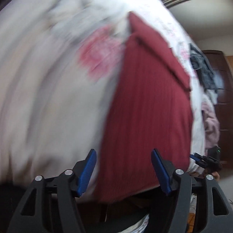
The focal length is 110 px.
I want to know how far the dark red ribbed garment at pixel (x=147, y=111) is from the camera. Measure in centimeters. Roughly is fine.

22 centimeters.

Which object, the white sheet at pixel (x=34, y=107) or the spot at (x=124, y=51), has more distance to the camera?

The spot at (x=124, y=51).

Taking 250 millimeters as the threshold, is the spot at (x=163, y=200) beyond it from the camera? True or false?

True.

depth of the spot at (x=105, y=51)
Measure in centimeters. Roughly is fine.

17 centimeters.

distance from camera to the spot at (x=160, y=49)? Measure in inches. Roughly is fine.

12 inches.

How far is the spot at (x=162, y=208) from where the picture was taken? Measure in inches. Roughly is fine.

11 inches.

